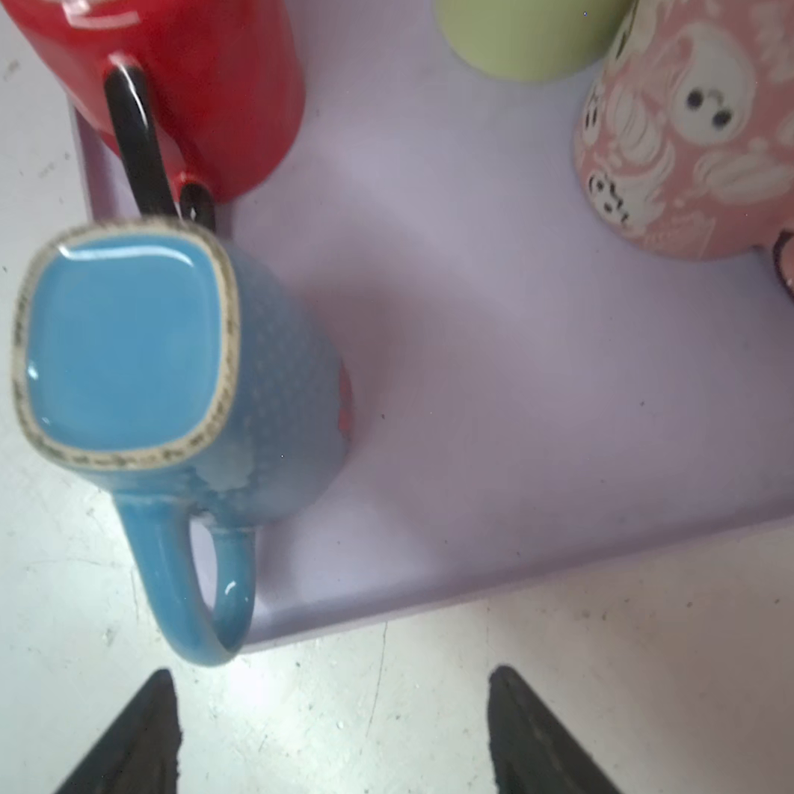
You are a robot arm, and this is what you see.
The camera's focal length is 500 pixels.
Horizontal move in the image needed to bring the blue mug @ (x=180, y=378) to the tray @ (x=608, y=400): right.
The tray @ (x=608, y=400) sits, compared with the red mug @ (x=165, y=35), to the right in the photo.
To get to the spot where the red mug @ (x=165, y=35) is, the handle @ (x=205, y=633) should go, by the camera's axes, 0.5 in to the left, 6.2 in up and 0.3 in forward.
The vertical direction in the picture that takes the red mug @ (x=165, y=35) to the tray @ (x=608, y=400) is down.
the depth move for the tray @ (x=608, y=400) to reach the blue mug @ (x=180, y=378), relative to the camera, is closer
